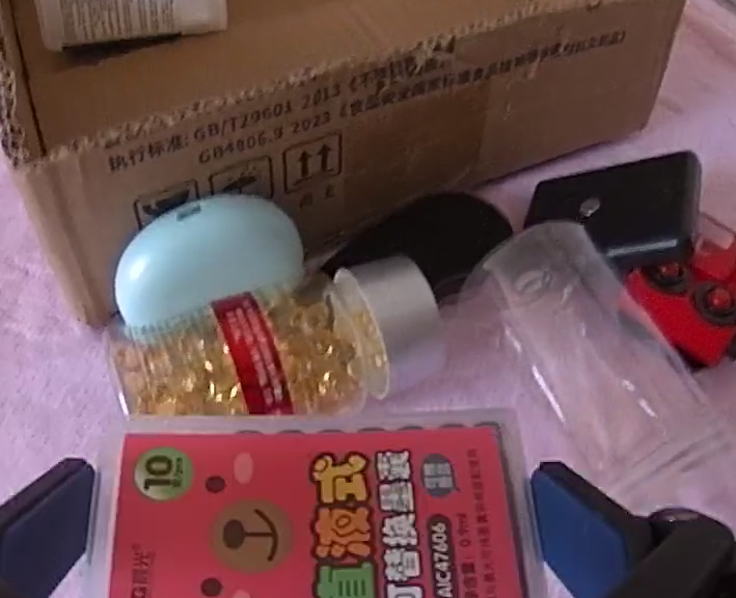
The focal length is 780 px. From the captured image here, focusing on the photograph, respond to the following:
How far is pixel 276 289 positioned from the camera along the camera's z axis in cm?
21.6

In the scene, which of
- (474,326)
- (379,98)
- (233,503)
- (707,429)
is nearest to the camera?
(233,503)

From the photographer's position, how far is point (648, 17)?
0.27m

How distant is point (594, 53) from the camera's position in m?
0.27

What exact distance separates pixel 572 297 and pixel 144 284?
4.86 inches

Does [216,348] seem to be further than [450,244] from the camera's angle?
No

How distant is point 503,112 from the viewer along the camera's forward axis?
26.8 centimetres

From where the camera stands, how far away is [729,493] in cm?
22.8

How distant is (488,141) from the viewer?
276mm

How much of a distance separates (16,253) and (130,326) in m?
0.07

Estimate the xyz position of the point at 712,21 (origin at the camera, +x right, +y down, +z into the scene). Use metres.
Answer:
(0.201, -0.158, 0.394)

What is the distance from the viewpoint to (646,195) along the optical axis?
256 mm

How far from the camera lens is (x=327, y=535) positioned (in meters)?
0.14

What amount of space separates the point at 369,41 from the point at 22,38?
167 millimetres

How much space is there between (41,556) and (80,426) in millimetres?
121

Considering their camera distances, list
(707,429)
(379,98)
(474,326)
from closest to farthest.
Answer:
(707,429) → (379,98) → (474,326)

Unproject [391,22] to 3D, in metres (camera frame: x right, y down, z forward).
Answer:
(0.012, -0.127, 0.340)

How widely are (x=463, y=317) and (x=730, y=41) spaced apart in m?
0.26

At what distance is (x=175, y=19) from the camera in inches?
12.37

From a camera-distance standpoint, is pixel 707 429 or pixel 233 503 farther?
pixel 707 429

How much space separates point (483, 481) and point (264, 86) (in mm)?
127

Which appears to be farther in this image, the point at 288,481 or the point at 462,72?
the point at 462,72

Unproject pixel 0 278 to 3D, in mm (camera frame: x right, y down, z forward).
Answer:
(-134, -7, 261)
